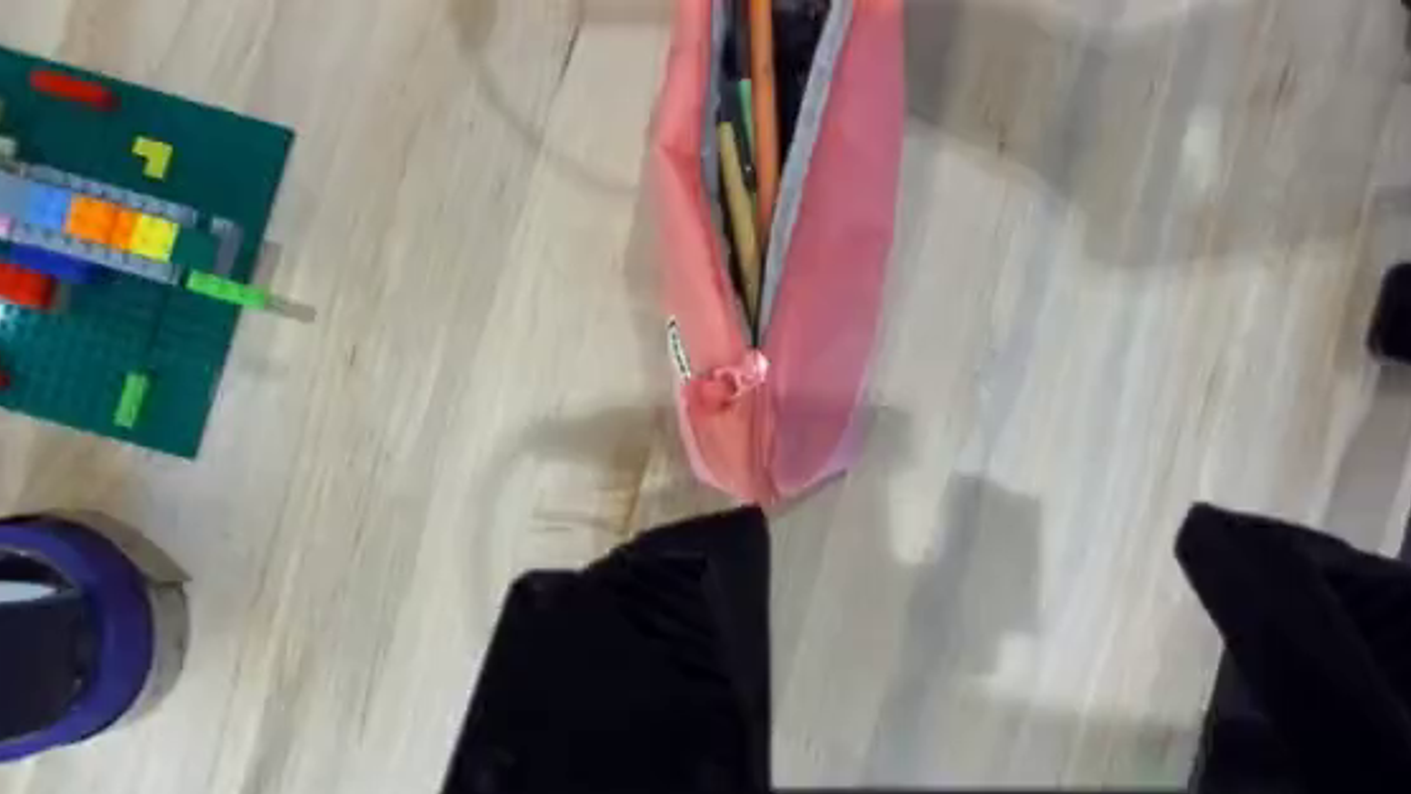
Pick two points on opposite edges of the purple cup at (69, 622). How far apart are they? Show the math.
Real span ≈ 9.2 cm
Endpoints: (69, 521), (69, 744)
Span in the image = 744 - 521 = 223 px
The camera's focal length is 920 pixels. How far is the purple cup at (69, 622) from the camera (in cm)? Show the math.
Distance from the camera = focal length · real span / span in the image = 920 · 9.2 / 223 = 38.0 cm
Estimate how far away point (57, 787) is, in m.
0.421
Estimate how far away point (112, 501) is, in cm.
42.6
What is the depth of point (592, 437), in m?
0.434
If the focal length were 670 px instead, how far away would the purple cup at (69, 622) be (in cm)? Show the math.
Distance from the camera = focal length · real span / span in the image = 670 · 9.2 / 223 = 27.6 cm
